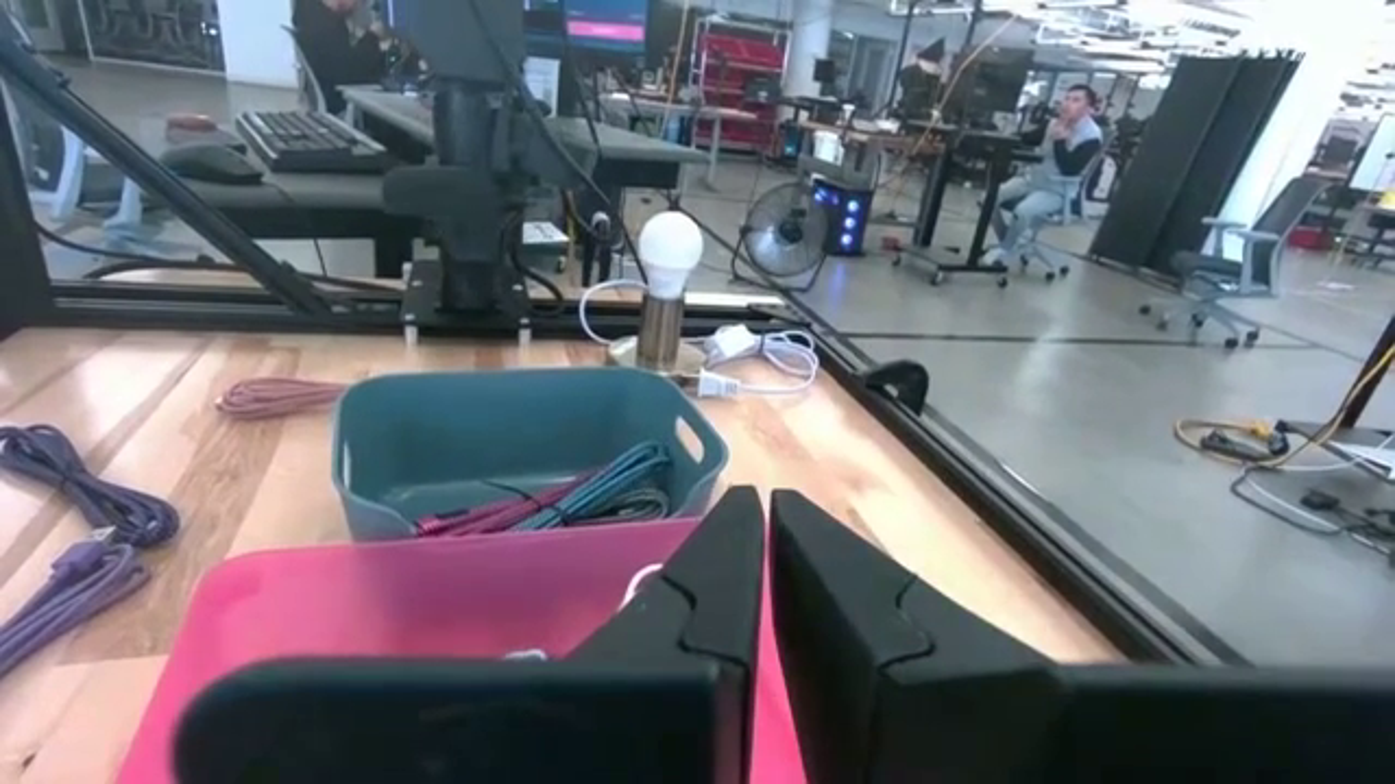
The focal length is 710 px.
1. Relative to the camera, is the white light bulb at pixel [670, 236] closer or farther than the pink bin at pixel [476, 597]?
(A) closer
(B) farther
B
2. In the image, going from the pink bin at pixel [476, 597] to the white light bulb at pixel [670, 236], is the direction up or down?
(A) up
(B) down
A
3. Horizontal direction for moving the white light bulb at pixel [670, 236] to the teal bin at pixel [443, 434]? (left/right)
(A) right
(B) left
B
